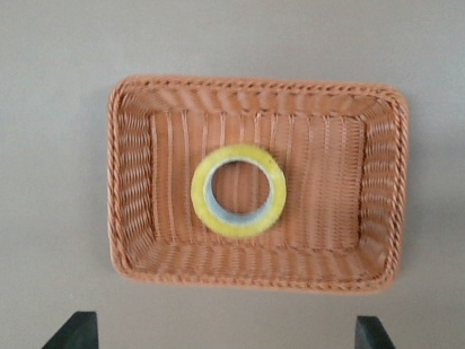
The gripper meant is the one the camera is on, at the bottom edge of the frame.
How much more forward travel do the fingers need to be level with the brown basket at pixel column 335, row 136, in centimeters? 39.9 cm.
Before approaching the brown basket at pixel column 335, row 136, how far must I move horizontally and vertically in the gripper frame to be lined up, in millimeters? Right: 112 mm, up: 76 mm.
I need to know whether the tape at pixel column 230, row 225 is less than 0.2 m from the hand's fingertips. No.
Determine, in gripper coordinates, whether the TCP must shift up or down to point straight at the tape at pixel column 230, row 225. Down.
